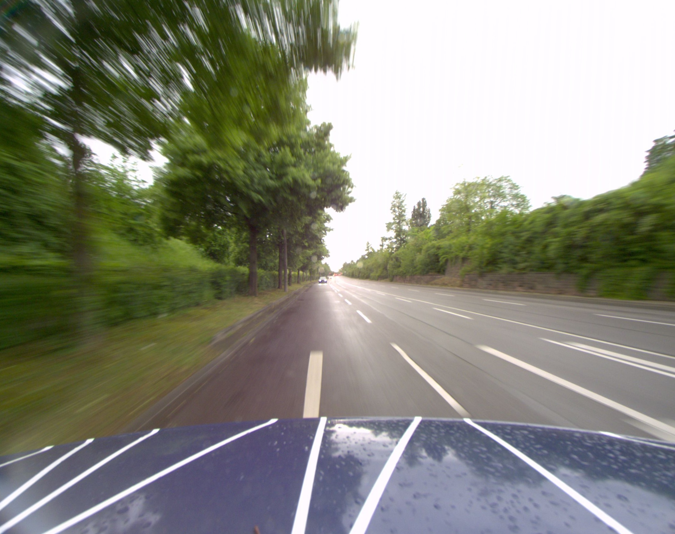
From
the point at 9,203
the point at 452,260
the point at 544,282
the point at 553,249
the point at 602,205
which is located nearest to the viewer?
the point at 9,203

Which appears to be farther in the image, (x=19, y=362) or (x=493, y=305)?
(x=493, y=305)

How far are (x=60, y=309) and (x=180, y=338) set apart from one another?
229 centimetres

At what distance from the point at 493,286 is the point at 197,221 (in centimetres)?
2036

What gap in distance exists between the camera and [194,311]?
8.88m

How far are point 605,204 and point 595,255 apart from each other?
2363 millimetres

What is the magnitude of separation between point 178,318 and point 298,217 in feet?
40.5

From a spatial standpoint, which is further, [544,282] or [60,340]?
[544,282]

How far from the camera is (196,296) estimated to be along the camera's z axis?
342 inches

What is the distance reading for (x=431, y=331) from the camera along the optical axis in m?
8.20

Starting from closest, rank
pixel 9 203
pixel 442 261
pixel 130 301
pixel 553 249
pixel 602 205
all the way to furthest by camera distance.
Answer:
1. pixel 130 301
2. pixel 9 203
3. pixel 602 205
4. pixel 553 249
5. pixel 442 261

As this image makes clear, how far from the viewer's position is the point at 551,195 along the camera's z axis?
1865cm

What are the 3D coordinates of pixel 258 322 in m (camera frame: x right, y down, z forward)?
(-2.64, 1.85, 9.00)

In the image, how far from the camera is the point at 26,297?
11.8 ft

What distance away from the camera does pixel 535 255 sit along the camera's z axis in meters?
18.0

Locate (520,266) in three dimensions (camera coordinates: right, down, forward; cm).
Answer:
(1208, -2, 1928)

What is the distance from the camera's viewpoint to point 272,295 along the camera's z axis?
57.3ft

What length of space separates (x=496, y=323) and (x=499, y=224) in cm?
1598

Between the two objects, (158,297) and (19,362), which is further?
(158,297)

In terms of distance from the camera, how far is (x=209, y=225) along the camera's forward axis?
50.5ft

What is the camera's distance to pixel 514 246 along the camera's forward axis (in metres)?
20.0

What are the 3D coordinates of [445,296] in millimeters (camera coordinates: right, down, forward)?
(7452, 2082, 19937)

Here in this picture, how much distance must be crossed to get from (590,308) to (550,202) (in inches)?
547
